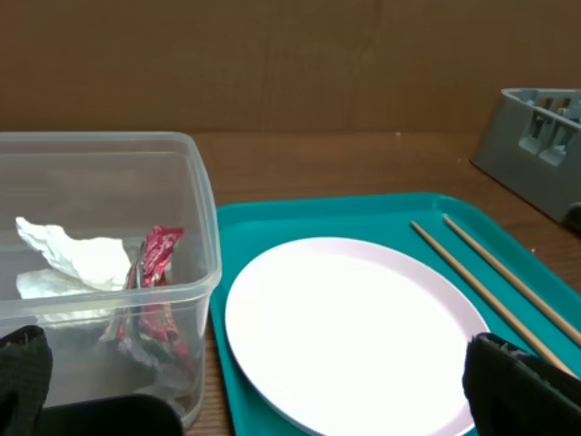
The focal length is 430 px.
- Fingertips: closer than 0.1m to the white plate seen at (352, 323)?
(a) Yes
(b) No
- b
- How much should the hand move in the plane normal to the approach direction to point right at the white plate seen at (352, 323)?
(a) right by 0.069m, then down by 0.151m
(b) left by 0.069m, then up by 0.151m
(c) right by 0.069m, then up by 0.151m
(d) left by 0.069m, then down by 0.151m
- a
